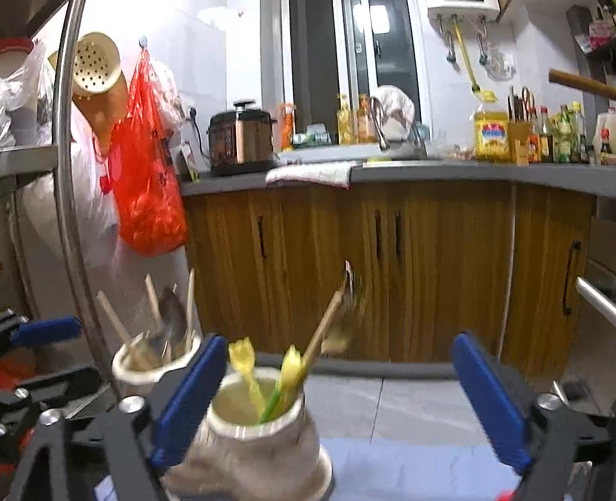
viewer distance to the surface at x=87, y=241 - 660 mm.
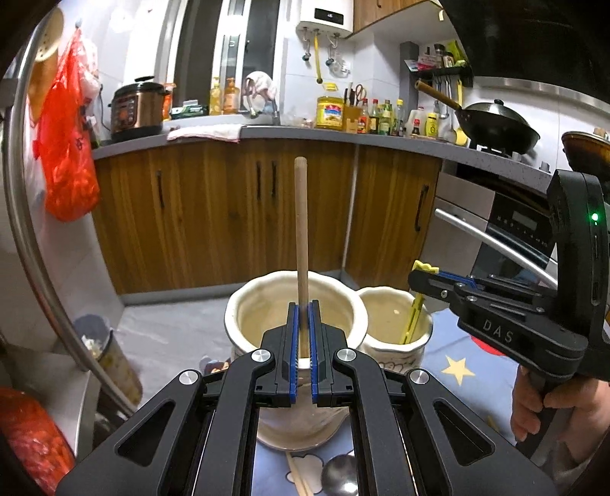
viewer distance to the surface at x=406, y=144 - 645 mm.
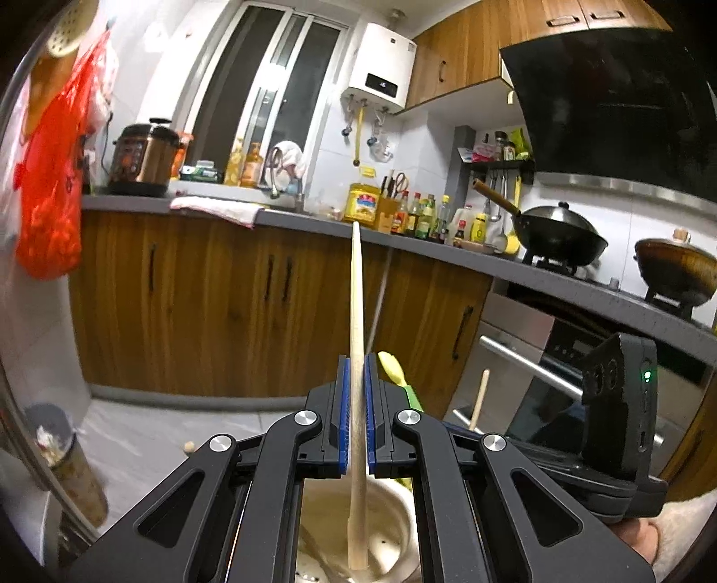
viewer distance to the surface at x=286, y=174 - 1137 mm.
